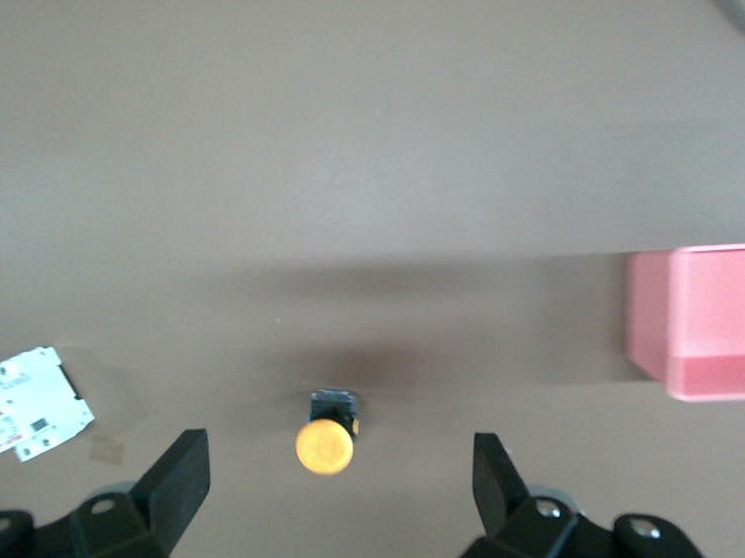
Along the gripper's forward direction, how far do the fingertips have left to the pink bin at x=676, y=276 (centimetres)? 15.0 centimetres
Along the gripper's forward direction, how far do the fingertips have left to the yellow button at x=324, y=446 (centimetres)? 13.7 centimetres
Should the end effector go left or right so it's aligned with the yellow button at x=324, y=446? left
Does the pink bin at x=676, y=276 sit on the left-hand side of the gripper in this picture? no
